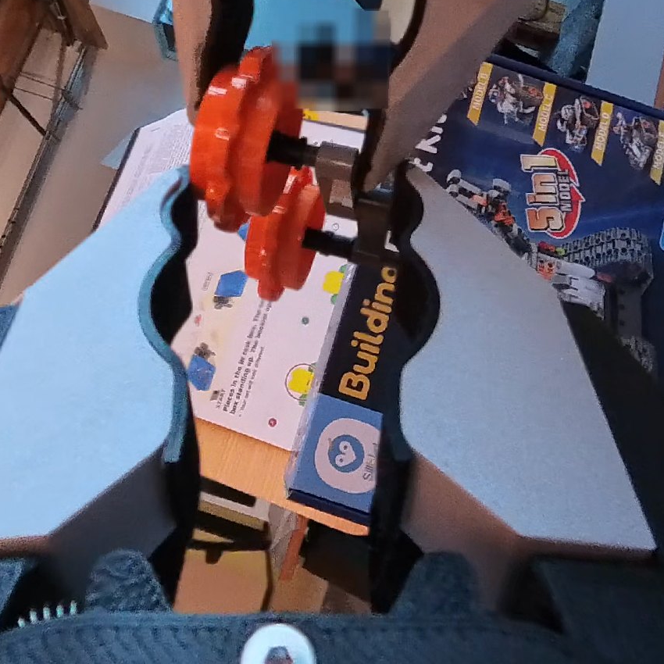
Operator: Camera-to-pixel (x=283, y=248) range in cm?
Robot: 14.3cm
Operator: Q: distance between pixel (x=283, y=248) and pixel (x=662, y=341) in cm?
Robot: 36.7cm
Operator: How far away from the viewer does pixel (x=557, y=454) sit in cm?
Robot: 7.6cm
